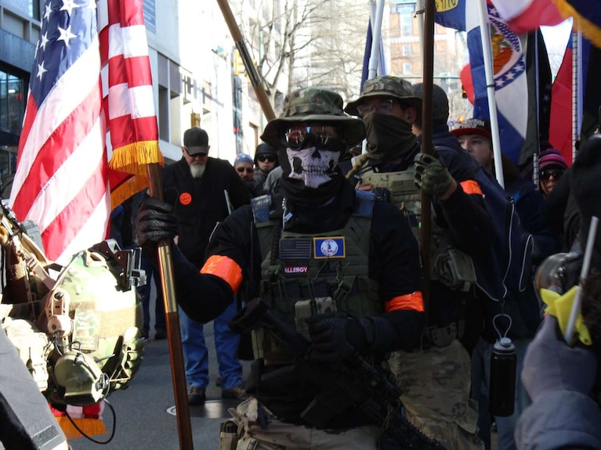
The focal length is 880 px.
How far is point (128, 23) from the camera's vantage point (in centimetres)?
379

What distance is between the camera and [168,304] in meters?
3.26

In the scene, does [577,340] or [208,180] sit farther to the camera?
[208,180]

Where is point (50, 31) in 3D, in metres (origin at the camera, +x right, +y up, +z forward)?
(-1.25, 0.97, 4.40)

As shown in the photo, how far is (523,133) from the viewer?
7144 millimetres

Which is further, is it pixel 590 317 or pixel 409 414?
pixel 409 414

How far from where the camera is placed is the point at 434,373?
402cm

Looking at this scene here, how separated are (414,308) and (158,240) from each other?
933 mm

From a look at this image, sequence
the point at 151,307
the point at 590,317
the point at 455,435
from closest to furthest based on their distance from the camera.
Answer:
the point at 590,317
the point at 455,435
the point at 151,307

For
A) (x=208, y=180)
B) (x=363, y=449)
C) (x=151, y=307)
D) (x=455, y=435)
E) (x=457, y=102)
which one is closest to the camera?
(x=363, y=449)

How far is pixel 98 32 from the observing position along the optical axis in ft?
13.5

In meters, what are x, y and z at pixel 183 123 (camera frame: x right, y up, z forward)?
(-3.66, 3.19, 27.60)

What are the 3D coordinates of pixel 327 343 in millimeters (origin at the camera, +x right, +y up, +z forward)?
(86, -383, 2832)

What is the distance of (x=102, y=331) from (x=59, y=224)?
1.29m

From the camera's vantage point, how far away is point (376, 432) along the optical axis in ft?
10.1

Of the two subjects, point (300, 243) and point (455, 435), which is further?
point (455, 435)

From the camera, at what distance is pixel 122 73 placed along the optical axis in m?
3.87

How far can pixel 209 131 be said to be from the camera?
30797 millimetres

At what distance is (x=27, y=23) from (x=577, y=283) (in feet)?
61.9

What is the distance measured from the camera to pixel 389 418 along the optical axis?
3.06m

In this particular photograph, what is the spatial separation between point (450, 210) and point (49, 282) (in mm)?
1751

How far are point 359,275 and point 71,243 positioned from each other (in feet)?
6.15

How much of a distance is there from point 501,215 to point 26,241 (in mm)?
2337
